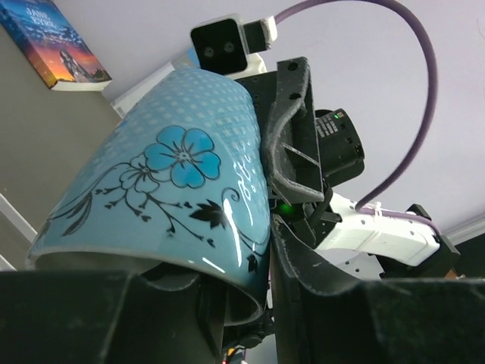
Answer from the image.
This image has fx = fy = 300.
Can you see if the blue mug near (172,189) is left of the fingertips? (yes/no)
Yes
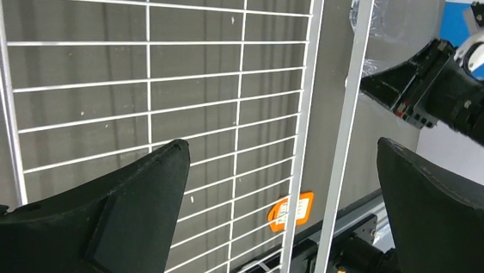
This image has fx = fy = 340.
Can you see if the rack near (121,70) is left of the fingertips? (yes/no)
Yes
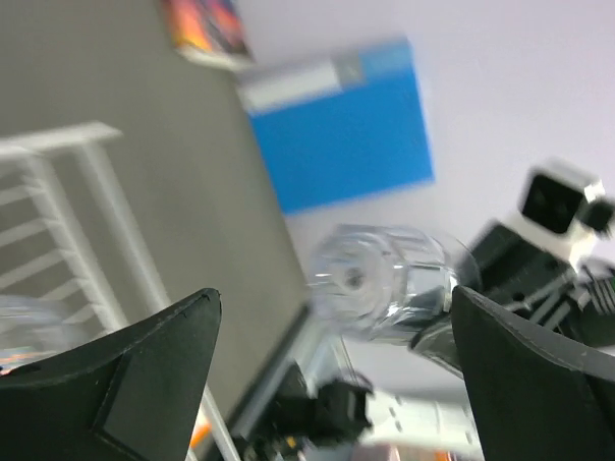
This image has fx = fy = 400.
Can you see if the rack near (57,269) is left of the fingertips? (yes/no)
Yes
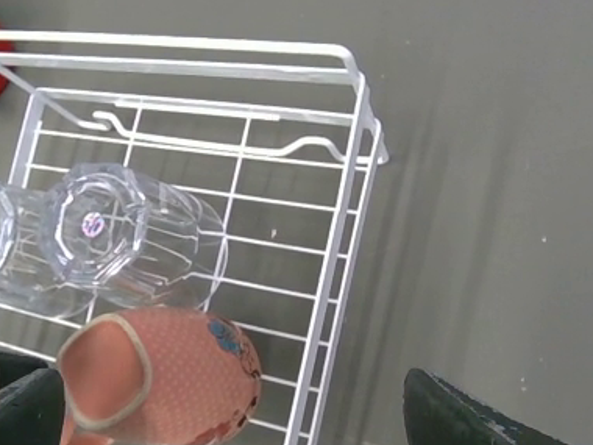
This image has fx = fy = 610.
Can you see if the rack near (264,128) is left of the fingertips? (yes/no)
No
